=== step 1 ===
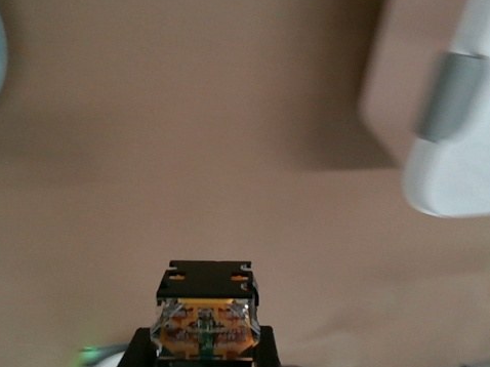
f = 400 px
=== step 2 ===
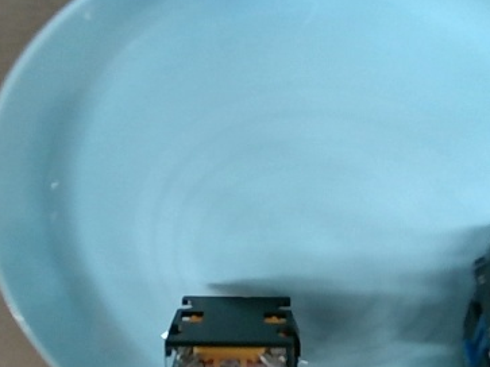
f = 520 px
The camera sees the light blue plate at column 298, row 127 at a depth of 4.9 inches.
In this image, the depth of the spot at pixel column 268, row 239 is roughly 5.7 inches.
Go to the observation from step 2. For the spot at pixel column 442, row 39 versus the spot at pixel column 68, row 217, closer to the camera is the spot at pixel column 442, row 39.
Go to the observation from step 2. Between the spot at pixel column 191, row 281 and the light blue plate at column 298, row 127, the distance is 2.5 inches.
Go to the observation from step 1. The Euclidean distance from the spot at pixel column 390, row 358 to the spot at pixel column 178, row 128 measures 27.8 inches.
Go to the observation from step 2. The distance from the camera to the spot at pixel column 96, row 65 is 5.0 inches.
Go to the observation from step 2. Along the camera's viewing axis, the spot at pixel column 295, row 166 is 5.2 inches out.
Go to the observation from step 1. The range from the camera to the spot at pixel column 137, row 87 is 15.1 inches.
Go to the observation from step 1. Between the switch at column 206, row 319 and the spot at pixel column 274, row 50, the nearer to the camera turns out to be the switch at column 206, row 319.
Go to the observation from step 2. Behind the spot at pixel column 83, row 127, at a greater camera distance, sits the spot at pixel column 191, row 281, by 0.8 inches.
